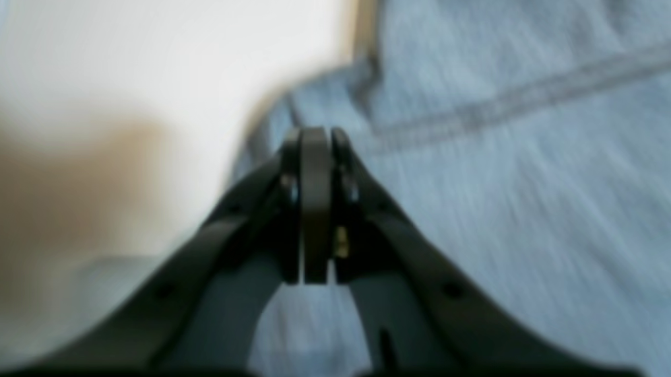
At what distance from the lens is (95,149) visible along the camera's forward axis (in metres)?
0.200

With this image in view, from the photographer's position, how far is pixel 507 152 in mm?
229

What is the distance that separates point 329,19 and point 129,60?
122mm

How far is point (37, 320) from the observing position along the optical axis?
0.193 m

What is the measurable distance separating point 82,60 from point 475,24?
240 mm

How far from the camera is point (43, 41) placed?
0.200m

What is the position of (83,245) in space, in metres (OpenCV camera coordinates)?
(-0.141, 0.032, 0.198)

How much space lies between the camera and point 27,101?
198 millimetres

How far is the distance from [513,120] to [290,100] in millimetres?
137

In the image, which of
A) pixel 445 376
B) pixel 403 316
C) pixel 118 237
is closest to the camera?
pixel 445 376

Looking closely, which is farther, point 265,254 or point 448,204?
point 448,204

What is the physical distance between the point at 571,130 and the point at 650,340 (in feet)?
0.449

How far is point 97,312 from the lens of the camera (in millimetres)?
197

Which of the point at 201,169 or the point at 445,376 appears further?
the point at 201,169

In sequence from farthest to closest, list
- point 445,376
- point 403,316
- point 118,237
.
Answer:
1. point 118,237
2. point 403,316
3. point 445,376

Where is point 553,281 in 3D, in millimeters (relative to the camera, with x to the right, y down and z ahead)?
(131, 56, 233)

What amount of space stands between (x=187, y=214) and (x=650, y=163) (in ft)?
0.937

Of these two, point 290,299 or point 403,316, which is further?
point 290,299

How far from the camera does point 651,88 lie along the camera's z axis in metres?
0.242

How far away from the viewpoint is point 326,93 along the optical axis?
21.6 cm

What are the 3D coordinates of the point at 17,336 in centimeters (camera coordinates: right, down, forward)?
(-17.4, 8.2, 19.1)

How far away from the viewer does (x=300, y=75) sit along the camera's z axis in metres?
0.214

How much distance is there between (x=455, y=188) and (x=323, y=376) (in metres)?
0.135
